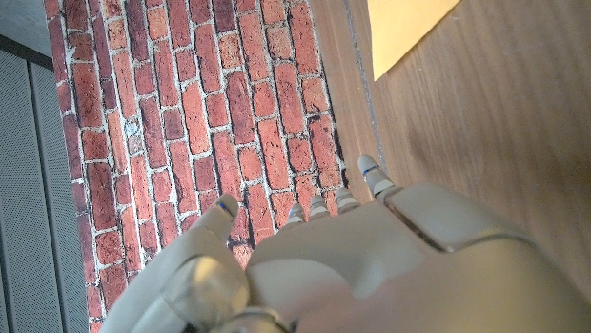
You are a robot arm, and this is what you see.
Prompt: Could you tell me how far apart the point at (59, 120) and the point at (346, 82) really are? In mm, please. Return JSON.
Response: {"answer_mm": 1732}

Prompt: Checking: how far is the point at (59, 120) from my camera right now? In mm, please. Return JSON.
Response: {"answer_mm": 1238}

Prompt: Camera distance of the point at (48, 124)? In mm, please. Return JSON.
Response: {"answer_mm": 1198}

Prompt: how far away is the point at (310, 80) from the camera in this shot
In mm, please. Return JSON.
Response: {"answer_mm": 588}

Prompt: is the point at (346, 82) nearer to camera compared to the point at (100, 14)
Return JSON.
Response: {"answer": true}

Prompt: Give me the depth of the point at (172, 67). In mm, please. Return JSON.
Response: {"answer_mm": 619}

Prompt: What depth would a depth sensor at the camera report for the point at (191, 105)? In mm, please. Return JSON.
Response: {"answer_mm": 608}

